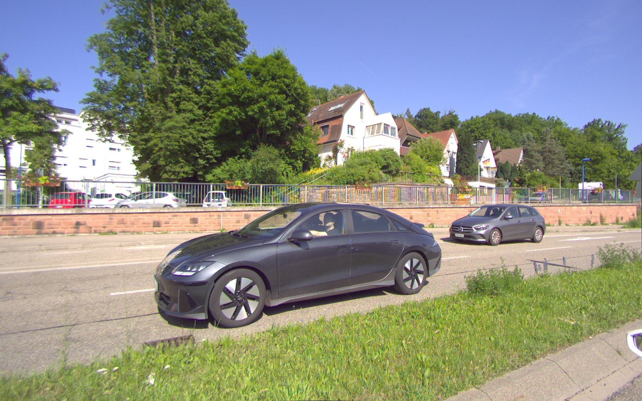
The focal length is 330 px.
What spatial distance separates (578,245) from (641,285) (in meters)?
7.88

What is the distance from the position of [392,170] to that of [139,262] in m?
21.9

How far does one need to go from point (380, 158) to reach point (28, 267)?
2284 cm

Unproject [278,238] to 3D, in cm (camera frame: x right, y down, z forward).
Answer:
(-59, 45, 433)

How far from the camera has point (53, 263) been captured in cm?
743

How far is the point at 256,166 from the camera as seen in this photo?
26.5 meters

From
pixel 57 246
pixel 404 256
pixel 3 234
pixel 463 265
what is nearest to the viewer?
pixel 404 256

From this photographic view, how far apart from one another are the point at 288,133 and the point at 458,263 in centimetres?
2280

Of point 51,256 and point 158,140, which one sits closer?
point 51,256

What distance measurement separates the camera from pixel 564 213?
2415 cm

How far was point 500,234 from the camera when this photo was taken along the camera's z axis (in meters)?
12.7

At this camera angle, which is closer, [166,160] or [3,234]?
[3,234]

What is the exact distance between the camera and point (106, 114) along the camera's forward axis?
2714 cm

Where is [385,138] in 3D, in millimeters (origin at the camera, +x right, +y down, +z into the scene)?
(6762, -6732, 35797)

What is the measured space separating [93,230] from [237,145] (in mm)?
17354

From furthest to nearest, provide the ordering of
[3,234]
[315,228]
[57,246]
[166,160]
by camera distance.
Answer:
1. [166,160]
2. [3,234]
3. [57,246]
4. [315,228]

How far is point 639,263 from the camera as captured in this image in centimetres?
725

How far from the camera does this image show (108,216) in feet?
42.1

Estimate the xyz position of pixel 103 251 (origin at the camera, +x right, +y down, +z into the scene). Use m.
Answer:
(-5.90, 1.26, 8.82)

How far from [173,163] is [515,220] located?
2388 centimetres

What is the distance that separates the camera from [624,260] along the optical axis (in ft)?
25.1

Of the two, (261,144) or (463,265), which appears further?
(261,144)

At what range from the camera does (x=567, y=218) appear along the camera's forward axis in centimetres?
2431
